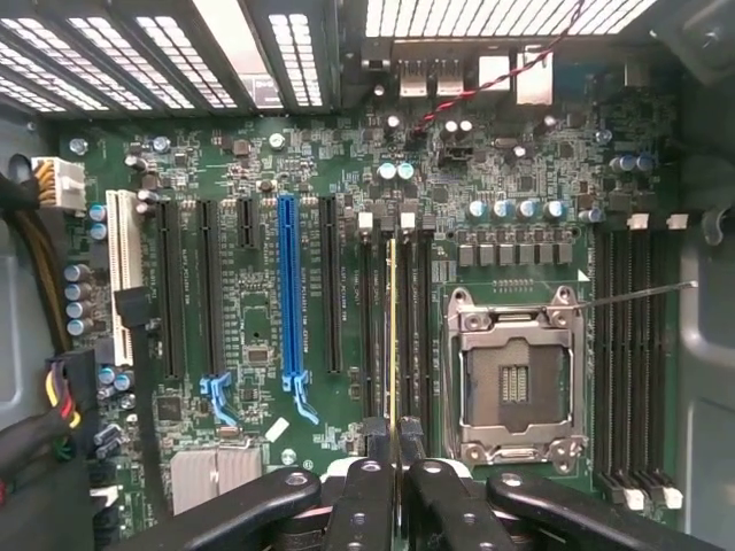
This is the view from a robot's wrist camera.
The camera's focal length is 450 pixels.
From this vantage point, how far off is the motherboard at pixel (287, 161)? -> About 0.233 m from the camera.
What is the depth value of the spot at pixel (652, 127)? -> About 0.239 m from the camera.
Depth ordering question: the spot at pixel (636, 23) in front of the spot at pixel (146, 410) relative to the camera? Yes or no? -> yes
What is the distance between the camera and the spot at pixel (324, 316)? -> Roughly 0.229 m from the viewpoint.
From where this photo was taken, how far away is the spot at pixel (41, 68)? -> That's 0.168 m.
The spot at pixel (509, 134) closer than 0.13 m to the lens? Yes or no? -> no
